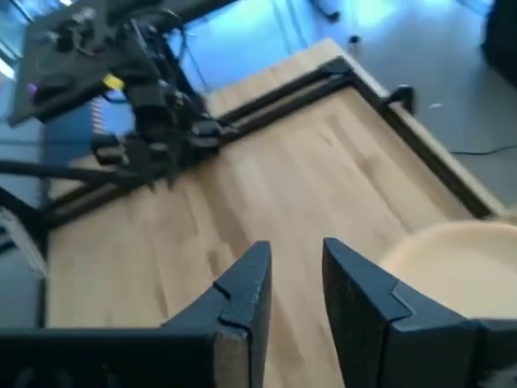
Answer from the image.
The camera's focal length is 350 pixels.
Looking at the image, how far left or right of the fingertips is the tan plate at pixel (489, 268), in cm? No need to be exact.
Right 19 cm.
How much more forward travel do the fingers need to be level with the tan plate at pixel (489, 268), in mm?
169 mm.
